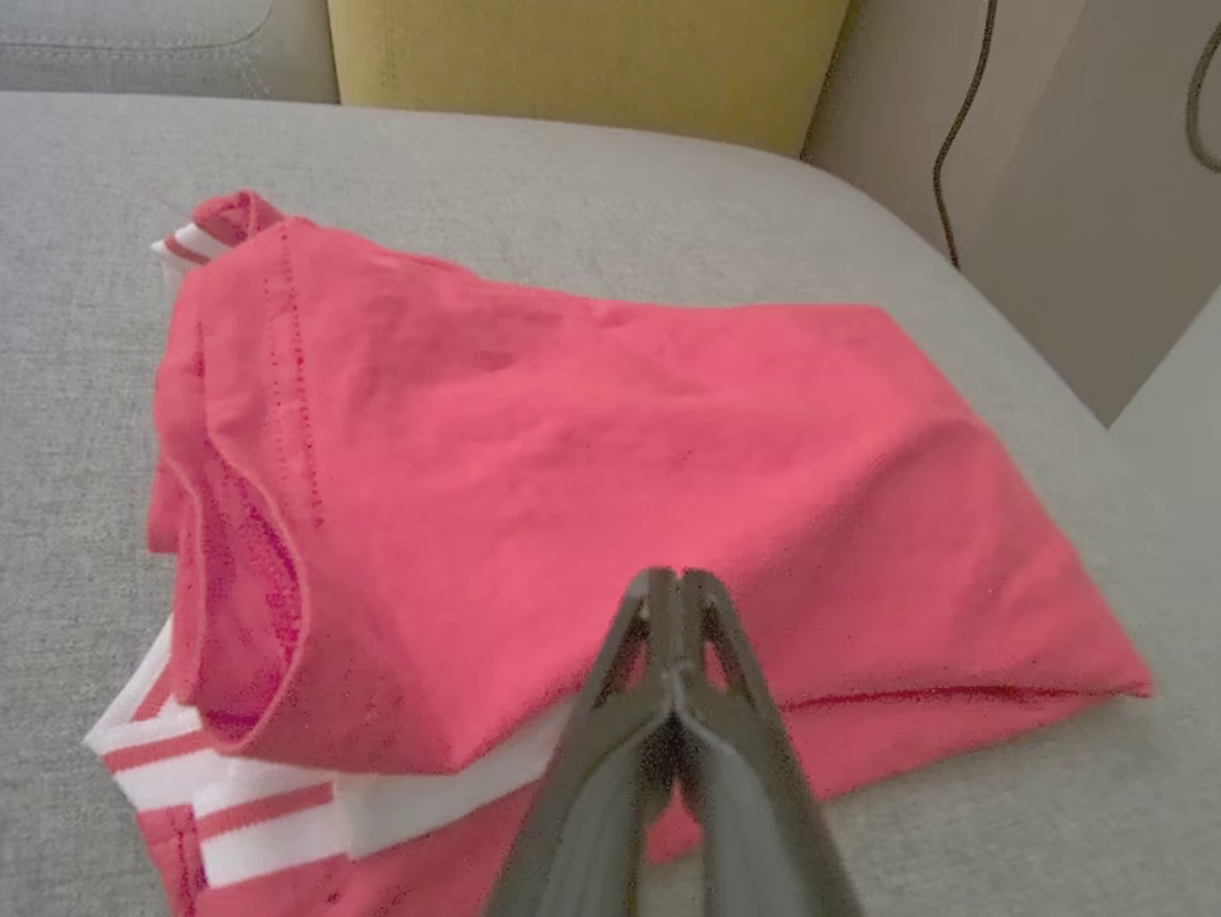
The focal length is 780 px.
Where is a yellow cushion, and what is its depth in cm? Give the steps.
Location: (627, 11)
Opposite edges: (332, 25), (840, 25)
Size in the image = 840 − 332 = 508 px
Physical size ≈ 30.8 cm
Depth = focal length × physical size ÷ size in the image = 780 × 30.8 ÷ 508 = 47.3 cm
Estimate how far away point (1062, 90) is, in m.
0.381
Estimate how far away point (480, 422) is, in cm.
17.6
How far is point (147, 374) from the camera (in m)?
0.203
